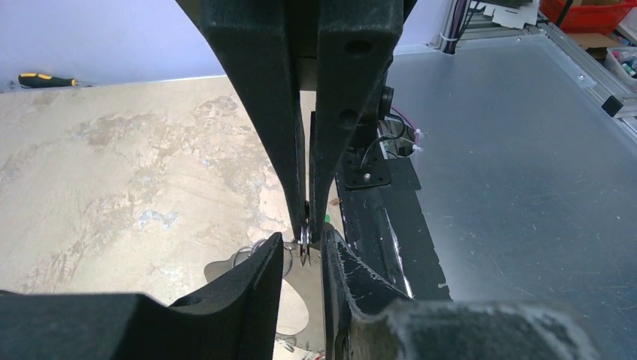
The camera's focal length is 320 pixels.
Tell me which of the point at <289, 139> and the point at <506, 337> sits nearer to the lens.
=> The point at <506, 337>.
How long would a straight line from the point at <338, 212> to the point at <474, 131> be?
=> 0.290 m.
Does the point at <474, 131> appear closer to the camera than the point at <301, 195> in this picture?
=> No.
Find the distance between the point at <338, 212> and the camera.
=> 0.466 m.
